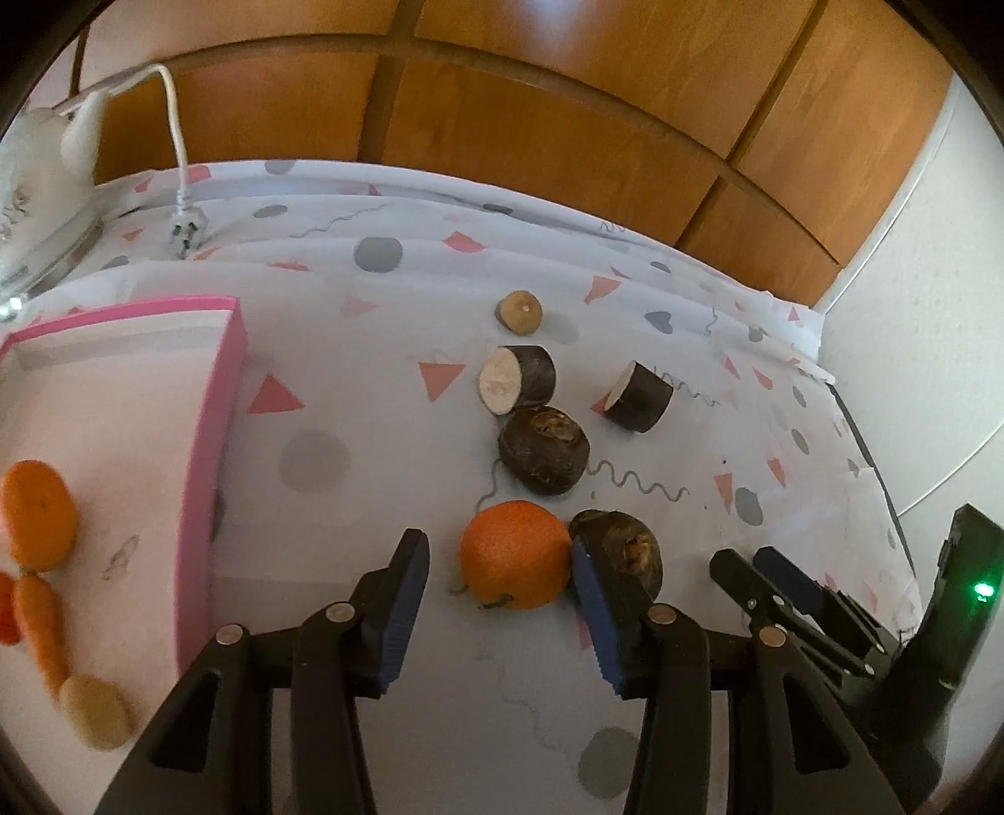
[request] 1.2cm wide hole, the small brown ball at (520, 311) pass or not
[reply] nope
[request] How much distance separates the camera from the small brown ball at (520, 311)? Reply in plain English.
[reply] 22cm, roughly.
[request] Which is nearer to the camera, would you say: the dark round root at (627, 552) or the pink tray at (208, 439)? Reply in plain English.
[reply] It looks like the pink tray is nearer.
